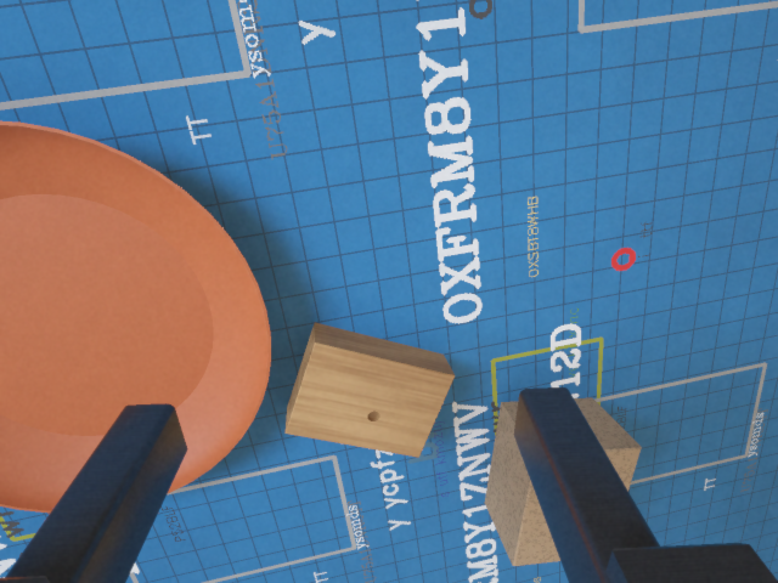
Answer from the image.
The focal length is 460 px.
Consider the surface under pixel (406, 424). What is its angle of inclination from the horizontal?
0 deg
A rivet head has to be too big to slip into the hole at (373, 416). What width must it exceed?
0.6 centimeters
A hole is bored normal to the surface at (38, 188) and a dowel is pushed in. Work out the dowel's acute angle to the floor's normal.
21 deg
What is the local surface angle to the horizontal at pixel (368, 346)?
90 deg
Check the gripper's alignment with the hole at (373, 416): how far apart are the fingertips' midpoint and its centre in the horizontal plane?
6.6 centimeters
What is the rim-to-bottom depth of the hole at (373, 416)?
0.3 centimeters
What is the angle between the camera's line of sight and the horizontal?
67 deg
